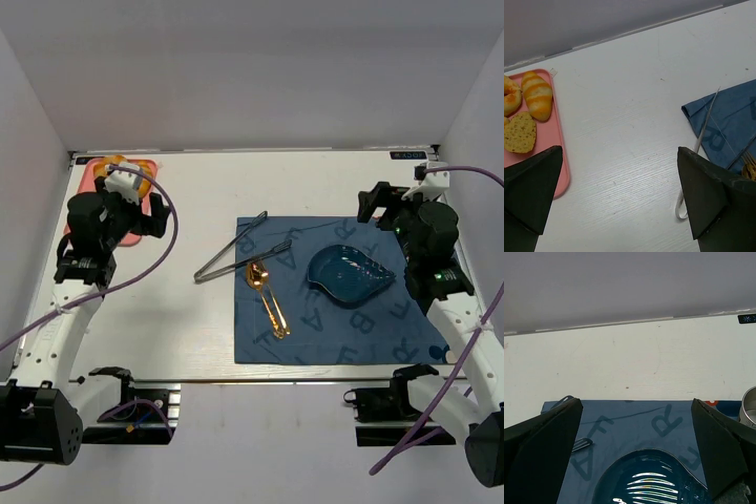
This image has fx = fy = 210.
closest between the spot at (609,480) and the spot at (588,265) = The spot at (609,480)
closest between the spot at (607,343) and the spot at (651,384) = The spot at (651,384)
depth at the spot at (609,341) = 59.0 cm
viewer distance to the spot at (601,325) = 64.5 cm
est. distance the spot at (650,345) to the spot at (609,341) = 12.4 cm
Euclidean the spot at (601,325)–the spot at (588,265) = 17.7 cm
measured depth of the spot at (650,345) = 54.4 cm
the spot at (651,384) distance from the spot at (609,480) = 21.9 cm
